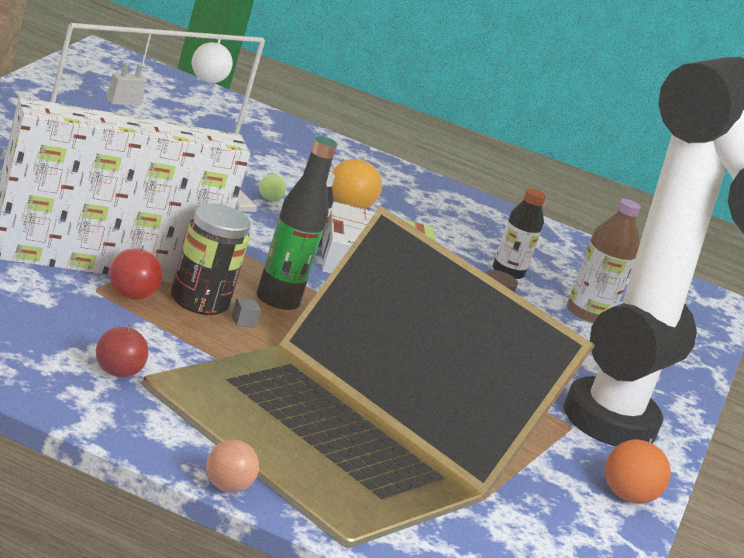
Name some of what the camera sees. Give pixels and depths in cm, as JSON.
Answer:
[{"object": "box", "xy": [108, 185], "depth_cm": 238.2}, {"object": "ball", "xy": [211, 62], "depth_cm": 265.3}]

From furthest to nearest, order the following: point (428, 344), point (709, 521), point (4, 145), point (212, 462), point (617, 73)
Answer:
point (617, 73) → point (709, 521) → point (4, 145) → point (428, 344) → point (212, 462)

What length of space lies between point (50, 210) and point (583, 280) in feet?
2.615

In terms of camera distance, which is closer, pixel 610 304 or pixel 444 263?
pixel 444 263

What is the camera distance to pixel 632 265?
2.731 metres

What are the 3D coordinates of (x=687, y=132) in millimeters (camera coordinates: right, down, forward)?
(377, -174, 2282)

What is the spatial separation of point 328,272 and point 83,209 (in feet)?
1.315

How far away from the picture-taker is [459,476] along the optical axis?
7.270ft

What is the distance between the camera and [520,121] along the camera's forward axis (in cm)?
535.6

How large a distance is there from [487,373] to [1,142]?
0.867 m

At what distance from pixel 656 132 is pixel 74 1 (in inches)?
65.80

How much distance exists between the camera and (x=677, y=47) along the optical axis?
5.190 meters

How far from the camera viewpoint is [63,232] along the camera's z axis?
2397 mm

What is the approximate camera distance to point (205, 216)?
2379 mm

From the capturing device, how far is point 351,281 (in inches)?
93.30

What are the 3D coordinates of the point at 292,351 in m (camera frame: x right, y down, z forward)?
(-0.099, 0.090, 2.370)

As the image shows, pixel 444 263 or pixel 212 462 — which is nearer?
pixel 212 462

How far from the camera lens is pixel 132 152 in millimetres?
2368
